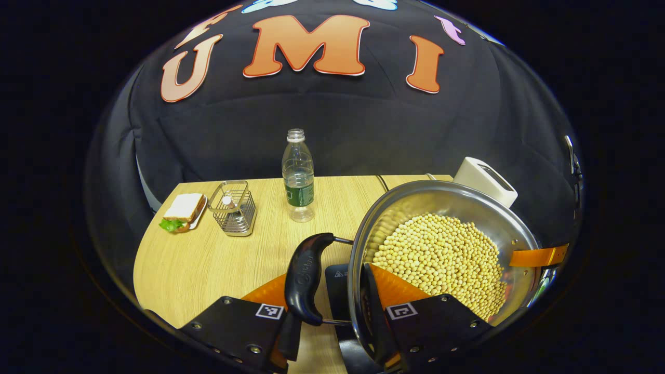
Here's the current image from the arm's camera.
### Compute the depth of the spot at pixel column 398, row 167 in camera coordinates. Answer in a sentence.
The distance between the lens and the spot at pixel column 398, row 167 is 0.632 m.

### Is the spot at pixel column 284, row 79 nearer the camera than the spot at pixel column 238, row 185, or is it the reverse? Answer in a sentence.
Comparing how far the spot at pixel column 284, row 79 and the spot at pixel column 238, row 185 are from the camera, the nearer is the spot at pixel column 284, row 79.

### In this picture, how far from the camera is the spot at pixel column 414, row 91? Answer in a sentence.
The estimated depth of the spot at pixel column 414, row 91 from the camera is 0.425 m.

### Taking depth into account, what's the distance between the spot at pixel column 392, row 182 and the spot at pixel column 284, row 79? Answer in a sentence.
The segment joining the spot at pixel column 392, row 182 and the spot at pixel column 284, row 79 has a length of 0.544 m.

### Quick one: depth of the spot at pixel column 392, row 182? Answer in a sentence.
The distance from the camera to the spot at pixel column 392, row 182 comes out to 0.591 m.

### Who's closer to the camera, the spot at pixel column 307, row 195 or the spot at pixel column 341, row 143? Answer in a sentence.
Of the two, the spot at pixel column 307, row 195 and the spot at pixel column 341, row 143, the one nearest the camera is the spot at pixel column 307, row 195.

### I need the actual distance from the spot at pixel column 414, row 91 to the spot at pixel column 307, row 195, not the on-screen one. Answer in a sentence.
The segment joining the spot at pixel column 414, row 91 and the spot at pixel column 307, row 195 has a length of 0.530 m.

